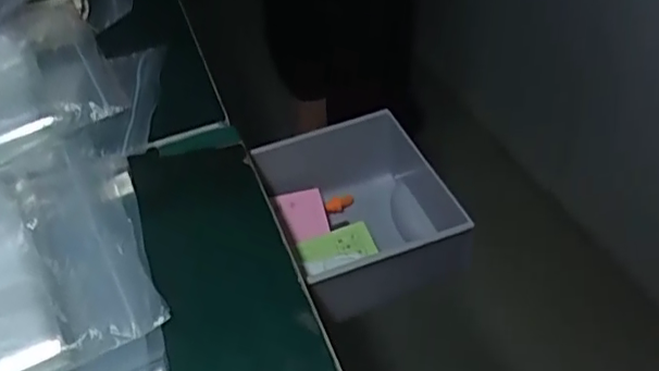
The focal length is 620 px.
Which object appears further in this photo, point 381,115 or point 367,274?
point 381,115

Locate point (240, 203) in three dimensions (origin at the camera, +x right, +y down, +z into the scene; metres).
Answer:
(-0.057, 0.012, 0.405)

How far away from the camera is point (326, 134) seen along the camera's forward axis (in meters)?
0.496

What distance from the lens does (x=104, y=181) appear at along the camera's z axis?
0.429m

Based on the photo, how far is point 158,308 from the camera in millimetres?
329

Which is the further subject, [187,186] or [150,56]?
[150,56]

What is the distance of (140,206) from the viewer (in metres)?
0.417

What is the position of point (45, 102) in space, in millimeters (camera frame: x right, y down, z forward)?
(-214, -62, 476)

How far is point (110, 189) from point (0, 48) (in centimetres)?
19.9

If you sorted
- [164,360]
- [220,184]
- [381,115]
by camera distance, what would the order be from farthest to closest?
[381,115] → [220,184] → [164,360]

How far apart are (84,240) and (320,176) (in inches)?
8.40

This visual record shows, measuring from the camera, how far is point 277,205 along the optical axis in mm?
509

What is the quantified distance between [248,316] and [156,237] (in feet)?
0.308

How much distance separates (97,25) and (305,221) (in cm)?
33.7

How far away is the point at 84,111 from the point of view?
1.511 feet

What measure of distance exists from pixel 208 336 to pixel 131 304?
4.5 centimetres

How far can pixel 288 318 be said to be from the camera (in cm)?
33.2

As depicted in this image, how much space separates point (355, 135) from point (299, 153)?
4.7cm

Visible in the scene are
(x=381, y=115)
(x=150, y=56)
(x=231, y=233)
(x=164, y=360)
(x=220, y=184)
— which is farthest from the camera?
(x=150, y=56)

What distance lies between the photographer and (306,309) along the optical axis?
339 millimetres

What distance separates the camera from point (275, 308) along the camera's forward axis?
1.108 feet

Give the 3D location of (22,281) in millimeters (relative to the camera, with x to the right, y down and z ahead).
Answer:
(-168, 52, 344)

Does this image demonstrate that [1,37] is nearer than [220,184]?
No
